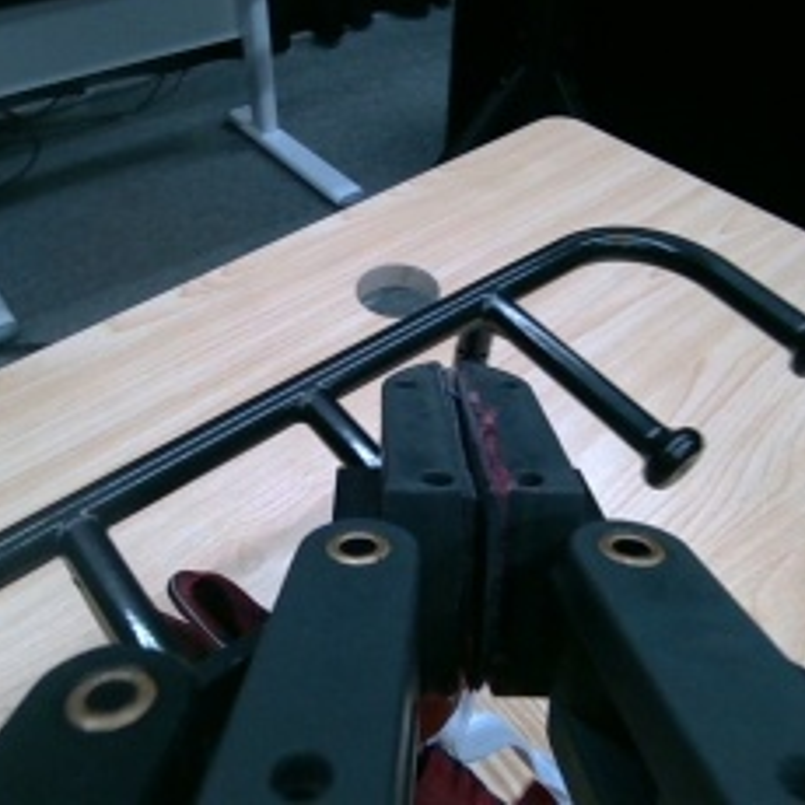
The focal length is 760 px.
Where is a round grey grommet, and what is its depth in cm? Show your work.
Position in the image: (397, 288)
Edge pixels: (358, 290), (439, 290)
Span in pixels = 439 - 358 = 81 px
Real span ≈ 4.7 cm
Depth = focal length * real span / span in pixels = 760 * 4.7 / 81 = 44.1 cm
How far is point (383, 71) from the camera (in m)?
2.02
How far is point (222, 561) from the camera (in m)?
0.32
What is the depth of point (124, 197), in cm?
158.9
